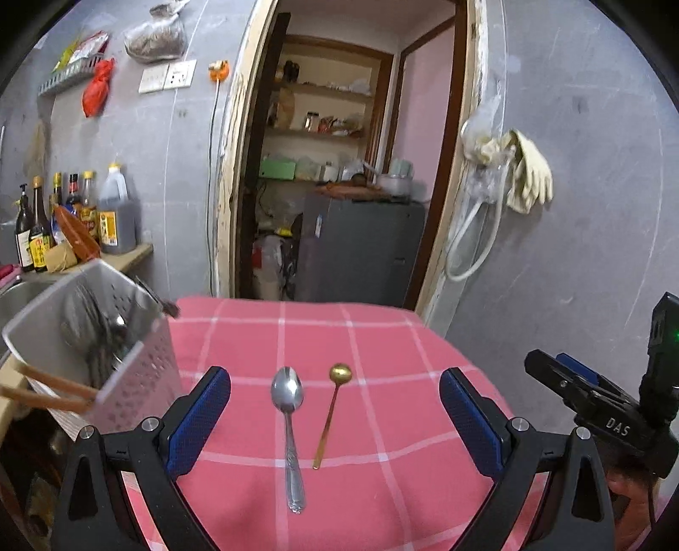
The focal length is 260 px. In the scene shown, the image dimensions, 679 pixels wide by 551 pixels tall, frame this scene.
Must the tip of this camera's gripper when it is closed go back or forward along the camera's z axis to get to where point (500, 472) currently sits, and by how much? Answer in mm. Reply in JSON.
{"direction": "back", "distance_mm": 79}

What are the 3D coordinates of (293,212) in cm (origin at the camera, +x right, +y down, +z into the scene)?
(-31.5, -61.7, 186.5)

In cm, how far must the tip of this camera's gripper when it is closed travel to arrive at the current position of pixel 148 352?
12.4

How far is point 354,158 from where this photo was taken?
6.102 feet

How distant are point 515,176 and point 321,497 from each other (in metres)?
0.799

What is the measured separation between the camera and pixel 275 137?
1660 millimetres

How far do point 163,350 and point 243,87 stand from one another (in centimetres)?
68.9

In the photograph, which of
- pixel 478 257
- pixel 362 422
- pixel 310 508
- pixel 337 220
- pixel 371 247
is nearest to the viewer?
pixel 310 508

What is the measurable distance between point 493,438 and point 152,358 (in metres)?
0.193

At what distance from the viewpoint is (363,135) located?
5.694 feet

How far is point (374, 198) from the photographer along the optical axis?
1.123 metres

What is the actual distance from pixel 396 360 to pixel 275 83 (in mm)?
1959

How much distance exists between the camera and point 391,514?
162 mm

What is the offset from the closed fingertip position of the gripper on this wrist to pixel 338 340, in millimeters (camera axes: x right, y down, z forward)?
(5, 30, 238)

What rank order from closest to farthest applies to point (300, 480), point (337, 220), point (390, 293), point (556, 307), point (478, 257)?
point (300, 480) < point (556, 307) < point (478, 257) < point (337, 220) < point (390, 293)

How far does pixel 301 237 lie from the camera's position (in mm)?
1527

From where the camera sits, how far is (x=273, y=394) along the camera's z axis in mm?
276

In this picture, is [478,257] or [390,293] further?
[390,293]

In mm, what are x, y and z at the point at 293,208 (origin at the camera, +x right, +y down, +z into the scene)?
(-313, -650, 1860)

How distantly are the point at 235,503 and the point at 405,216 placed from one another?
120.0 centimetres

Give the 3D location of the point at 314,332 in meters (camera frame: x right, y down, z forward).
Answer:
(-0.030, 0.053, 0.374)

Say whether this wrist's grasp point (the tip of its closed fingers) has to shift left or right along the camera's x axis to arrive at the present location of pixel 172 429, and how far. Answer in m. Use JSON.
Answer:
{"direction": "left", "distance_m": 0.050}

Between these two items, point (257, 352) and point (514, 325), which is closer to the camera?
point (257, 352)

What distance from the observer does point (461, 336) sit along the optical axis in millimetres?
889

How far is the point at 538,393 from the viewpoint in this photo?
51.9 cm

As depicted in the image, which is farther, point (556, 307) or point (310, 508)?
point (556, 307)

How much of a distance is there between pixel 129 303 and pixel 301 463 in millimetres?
205
